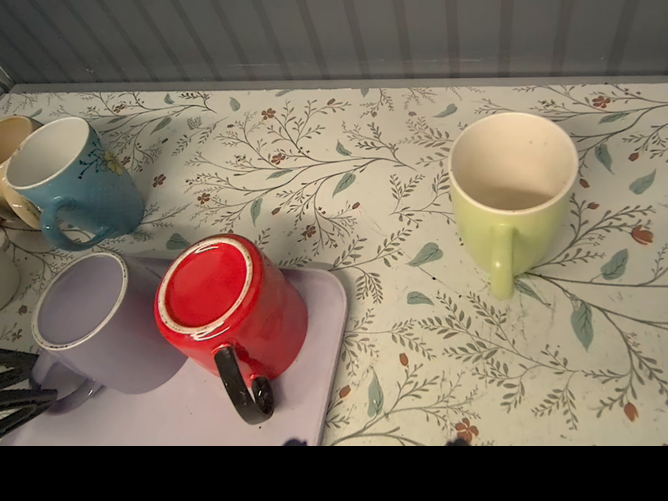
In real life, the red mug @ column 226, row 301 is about 114 mm long.
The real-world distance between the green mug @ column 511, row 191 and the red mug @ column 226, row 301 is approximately 234 mm.
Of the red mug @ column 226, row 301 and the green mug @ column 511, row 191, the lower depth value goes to the red mug.
